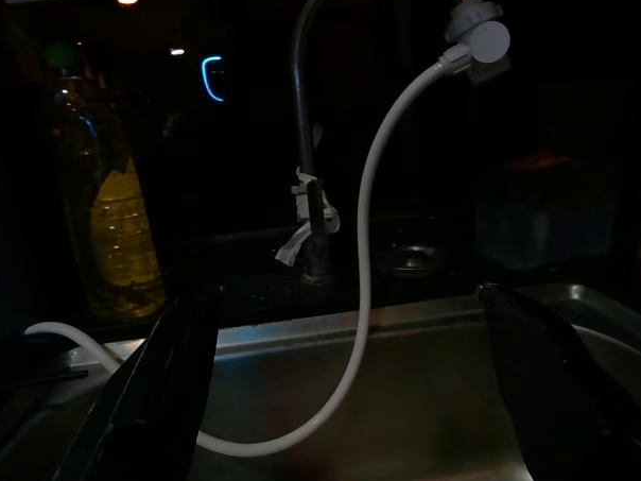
Query: depth of the surface at (x=408, y=339)
I need it in cm. Round it.
Result: 40 cm
Query: Compute the depth of the surface at (x=328, y=267) in camera coordinates. I need it in cm. Round it.
Result: 44 cm
Query: Work out whether the surface at (x=568, y=257) or the surface at (x=554, y=347) is the more distant one.
Result: the surface at (x=568, y=257)
Query: How far is the surface at (x=73, y=250) to the surface at (x=554, y=347) in cm? Round it.
Result: 45 cm
Query: Give me the range from the camera to the surface at (x=79, y=451). I need it in cm. Round it.
Result: 6 cm
